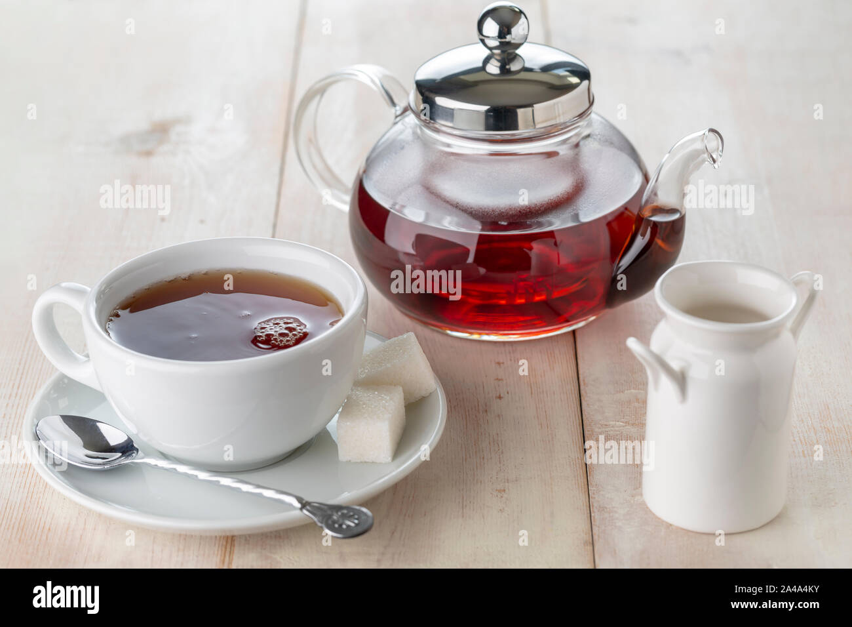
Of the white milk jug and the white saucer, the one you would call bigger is the white saucer.
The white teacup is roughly 107 mm across.
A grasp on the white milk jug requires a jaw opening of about 47 mm.
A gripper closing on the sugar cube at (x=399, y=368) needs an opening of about 20 mm.
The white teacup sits 492 mm from the camera.
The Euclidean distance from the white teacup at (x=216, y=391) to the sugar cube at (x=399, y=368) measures 85 mm.
